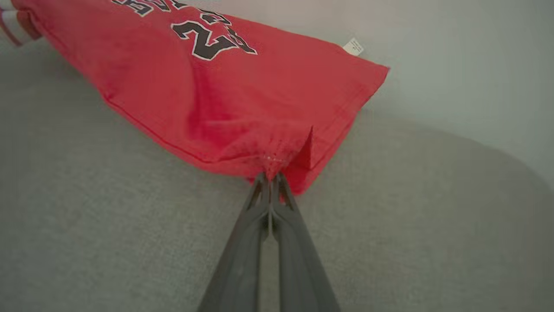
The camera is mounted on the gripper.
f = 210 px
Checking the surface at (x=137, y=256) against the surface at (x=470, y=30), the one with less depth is the surface at (x=137, y=256).
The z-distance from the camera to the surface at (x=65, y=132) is 7.0 in.
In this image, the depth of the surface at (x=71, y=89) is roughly 8.2 in.
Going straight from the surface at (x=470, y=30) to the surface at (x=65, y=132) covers 18.3 in.
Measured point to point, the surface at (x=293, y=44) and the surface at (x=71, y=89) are 9.9 in apart.
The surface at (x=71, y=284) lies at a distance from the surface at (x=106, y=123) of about 5.1 in.
